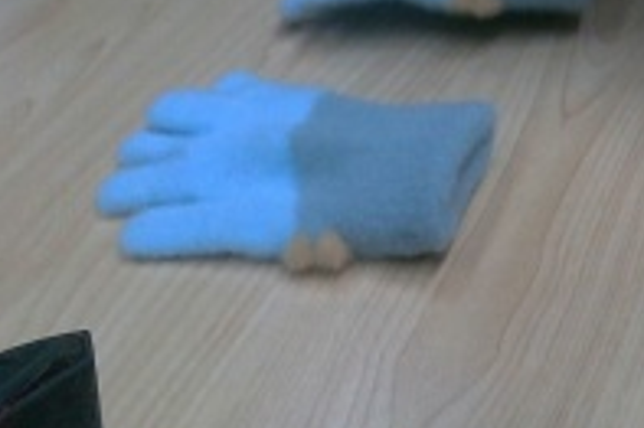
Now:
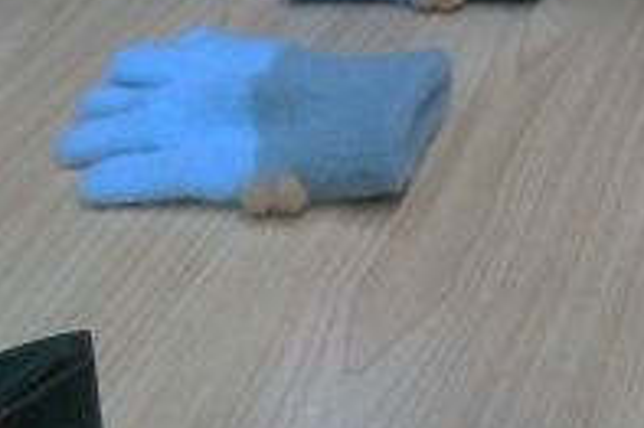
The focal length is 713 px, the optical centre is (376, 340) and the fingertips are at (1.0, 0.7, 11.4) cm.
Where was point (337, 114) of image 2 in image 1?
[379, 169]
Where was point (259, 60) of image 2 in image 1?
[298, 109]
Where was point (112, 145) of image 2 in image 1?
[152, 195]
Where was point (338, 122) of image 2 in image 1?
[380, 178]
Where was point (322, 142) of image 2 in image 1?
[364, 199]
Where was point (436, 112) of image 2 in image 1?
[478, 166]
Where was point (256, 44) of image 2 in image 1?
[295, 90]
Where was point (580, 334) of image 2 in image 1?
[631, 408]
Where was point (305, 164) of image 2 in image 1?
[347, 222]
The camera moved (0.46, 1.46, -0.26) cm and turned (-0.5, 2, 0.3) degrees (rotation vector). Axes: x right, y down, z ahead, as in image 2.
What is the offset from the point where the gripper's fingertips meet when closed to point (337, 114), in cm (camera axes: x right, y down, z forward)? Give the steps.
Match in image 1: (379, 169)
Lens distortion: small
Corrected for the turn = (379, 169) rotated by (0.5, -2, -0.3) degrees = (353, 162)
Shift in y = 162 − 114 = 48 px
Pixels from centre = 162 − 340 = -178 px
Depth = (focal length × move down − pixels from centre × move ahead) ÷ shift = (713 × 1.46 − (-178) × (-0.26)) ÷ 48 = (1040.98 − 46.28) ÷ 48 = 994.7 ÷ 48 = 20.7 cm
Right of the camera = (x − centre x) × depth ÷ focal length = (337 − 376) × 20.7 ÷ 713 = -1.1 cm
Down from the camera = (y − centre y) × depth ÷ focal length = (114 − 340) × 20.7 ÷ 713 = -6.6 cm
From the fingertips = (right, down, depth) − fingertips = (-1.1, -6.6, 20.7) − (1.0, 0.7, 11.4) = (-2.1, -7.3, 9.3) cm
Would closing now pinch that exact spot? no
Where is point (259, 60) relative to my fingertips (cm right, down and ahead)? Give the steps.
Match in image 1: (298, 109)
Lens distortion: small
Corrected for the turn = (298, 109) rotated by (0.5, -2, -0.3) degrees = (271, 102)
Shift in y = 102 − 60 = 42 px
Pixels from centre = 102 − 340 = -238 px
Depth = (focal length × move down − pixels from centre × move ahead) ÷ shift = (713 × 1.46 − (-238) × (-0.26)) ÷ 42 = (1040.98 − 61.88) ÷ 42 = 979.1 ÷ 42 = 23.3 cm
Right of the camera = (x − centre x) × depth ÷ focal length = (259 − 376) × 23.3 ÷ 713 = -3.8 cm
Down from the camera = (y − centre y) × depth ÷ focal length = (60 − 340) × 23.3 ÷ 713 = -9.2 cm
From the fingertips = (right, down, depth) − fingertips = (-3.8, -9.2, 23.3) − (1.0, 0.7, 11.4) = (-4.8, -9.9, 11.9) cm
Would closing now pinch that exact spot? no
